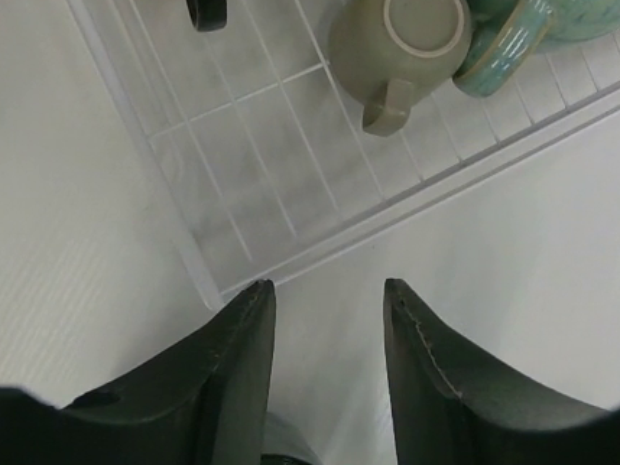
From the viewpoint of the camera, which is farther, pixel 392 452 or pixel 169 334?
pixel 392 452

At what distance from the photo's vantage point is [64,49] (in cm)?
31.6

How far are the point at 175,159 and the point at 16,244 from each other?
0.098 metres

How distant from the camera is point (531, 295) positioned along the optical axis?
1.240ft

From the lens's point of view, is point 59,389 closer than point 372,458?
Yes

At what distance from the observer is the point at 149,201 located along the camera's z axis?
327mm

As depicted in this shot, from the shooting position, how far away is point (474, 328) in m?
0.369

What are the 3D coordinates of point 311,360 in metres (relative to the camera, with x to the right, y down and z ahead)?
(0.001, 0.078, 0.347)

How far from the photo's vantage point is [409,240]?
0.361 meters

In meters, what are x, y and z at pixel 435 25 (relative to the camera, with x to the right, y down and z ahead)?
(0.059, -0.096, 0.259)

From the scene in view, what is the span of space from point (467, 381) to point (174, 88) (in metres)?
0.283

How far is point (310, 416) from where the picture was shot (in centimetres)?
34.7

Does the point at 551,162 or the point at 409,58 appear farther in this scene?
the point at 551,162

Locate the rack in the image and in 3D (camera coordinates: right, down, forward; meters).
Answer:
(244, 148), at (-0.039, -0.050, 0.337)

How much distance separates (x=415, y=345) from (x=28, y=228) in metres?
0.278

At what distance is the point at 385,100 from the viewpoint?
0.266 metres

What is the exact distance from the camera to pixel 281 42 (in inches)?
13.32

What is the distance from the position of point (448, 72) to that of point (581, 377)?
0.803 feet
